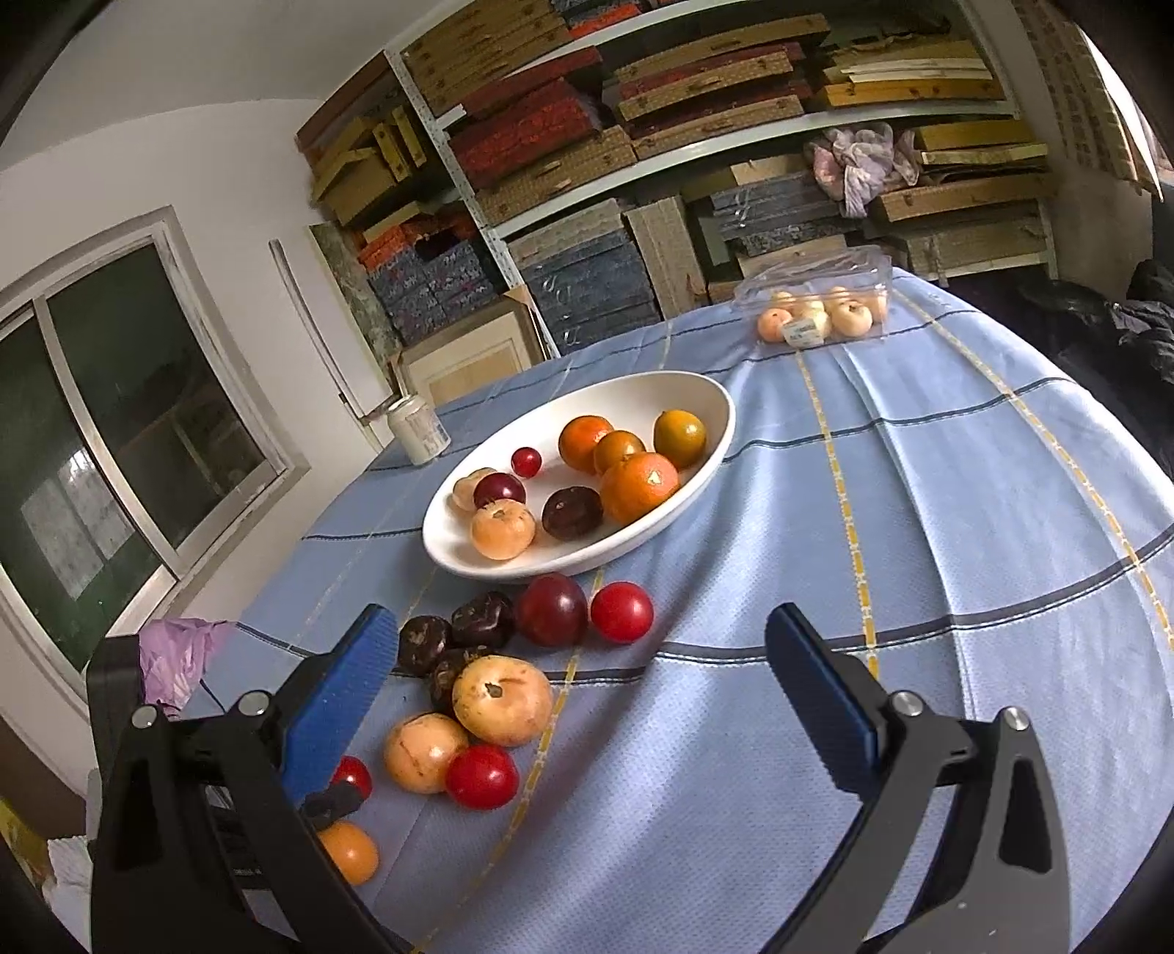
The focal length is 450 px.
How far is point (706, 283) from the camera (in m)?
1.318
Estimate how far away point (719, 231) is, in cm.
116.4
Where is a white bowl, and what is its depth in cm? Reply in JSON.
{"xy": [629, 402], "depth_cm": 42.8}
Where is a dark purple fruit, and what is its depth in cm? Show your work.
Pixel: (572, 511)
Opposite edges: (565, 488), (578, 538)
Span in the image = √((578 - 565)² + (538 - 488)²) = 52 px
Actual span ≈ 3.5 cm
Distance = focal length × actual span / span in the image = 450 × 3.5 / 52 = 30.3 cm
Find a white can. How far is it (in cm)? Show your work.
Pixel: (413, 422)
Opposite edges: (398, 440), (437, 416)
Span in the image = √((437 - 398)² + (440 - 416)²) = 46 px
Actual span ≈ 6.2 cm
Distance = focal length × actual span / span in the image = 450 × 6.2 / 46 = 60.7 cm
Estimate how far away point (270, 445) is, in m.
1.339
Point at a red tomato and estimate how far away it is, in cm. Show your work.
Pixel: (621, 607)
Opposite edges: (603, 587), (641, 637)
Span in the image = √((641 - 603)² + (637 - 587)²) = 63 px
Actual span ≈ 3.2 cm
Distance = focal length × actual span / span in the image = 450 × 3.2 / 63 = 22.9 cm
